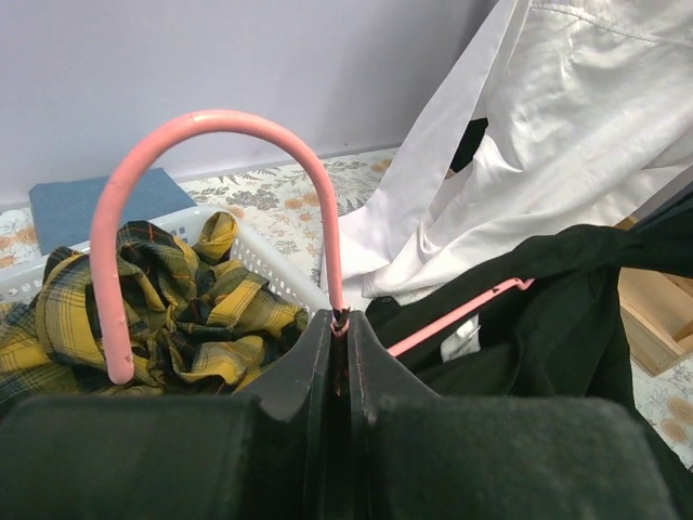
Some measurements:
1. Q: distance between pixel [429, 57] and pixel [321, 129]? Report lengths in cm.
27 centimeters
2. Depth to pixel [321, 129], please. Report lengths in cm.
82 centimeters
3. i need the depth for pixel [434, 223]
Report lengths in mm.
621 millimeters
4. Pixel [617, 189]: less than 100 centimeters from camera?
Yes
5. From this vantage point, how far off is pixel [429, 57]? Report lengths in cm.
85 centimeters
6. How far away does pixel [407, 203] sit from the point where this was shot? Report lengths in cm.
58 centimeters
